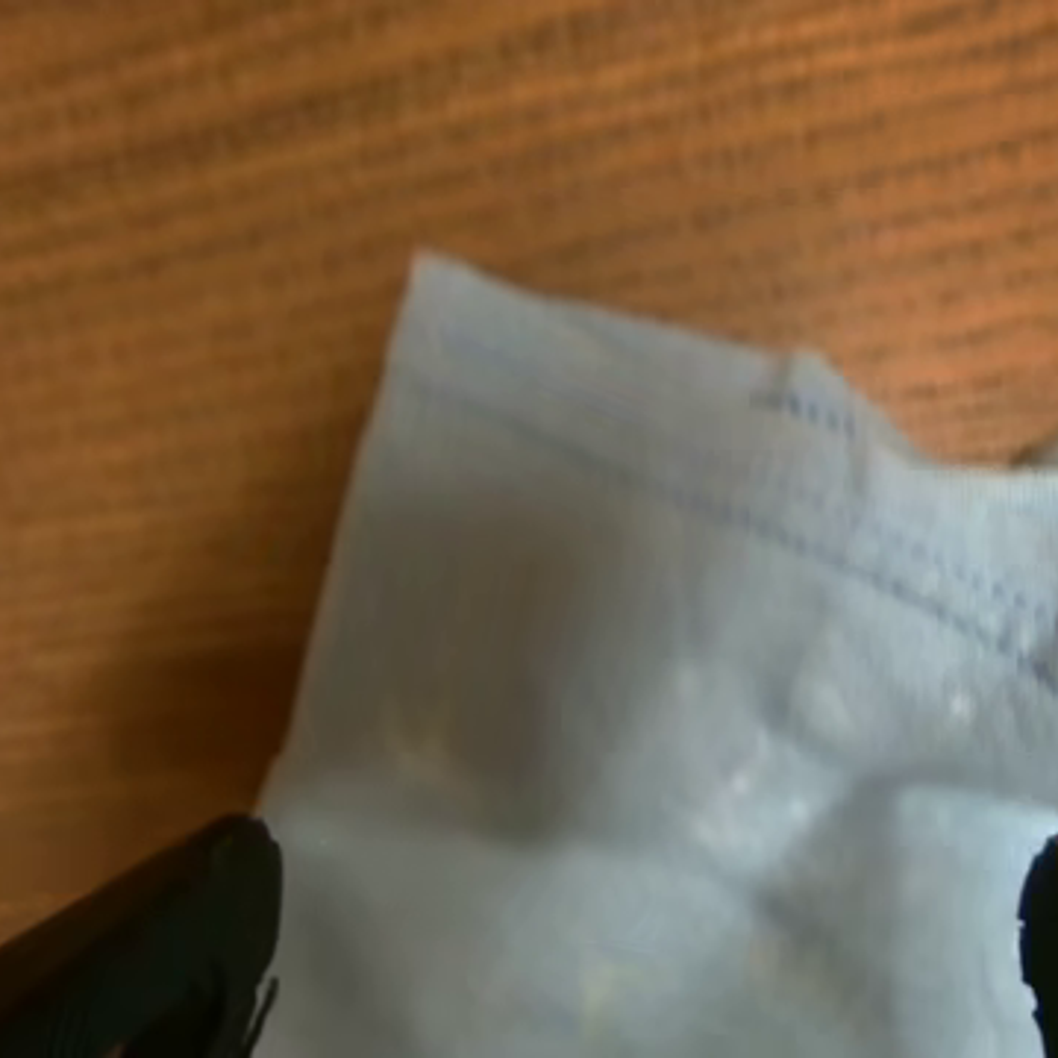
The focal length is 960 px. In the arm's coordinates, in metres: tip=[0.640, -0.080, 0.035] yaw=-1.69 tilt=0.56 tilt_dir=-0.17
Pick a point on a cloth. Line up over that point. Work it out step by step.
Cloth: at (745, 662)
Spot straight below the gripper: (643, 813)
Error right in the image: about 0.013 m
Error up in the image: about 0.020 m
Image right, in the arm's axes = (cos(yaw), sin(yaw)) = (cos(-1.69), sin(-1.69)) = (-0.119, -0.993)
Image up, in the arm's axes = (-sin(yaw), cos(yaw)) = (0.993, -0.119)
Move = error right * image right + error up * image up = 0.013 * (-0.119, -0.993) + 0.020 * (0.993, -0.119) = (0.018, -0.015) m
Target = tip + move = (0.640, -0.080) + (0.018, -0.015) = (0.658, -0.095) m
Length of the move = sqrt(0.018^2 + (-0.015)^2) = 0.023 m
Already lined up (within 0.02 m)? 0.023 >= 0.02, so no
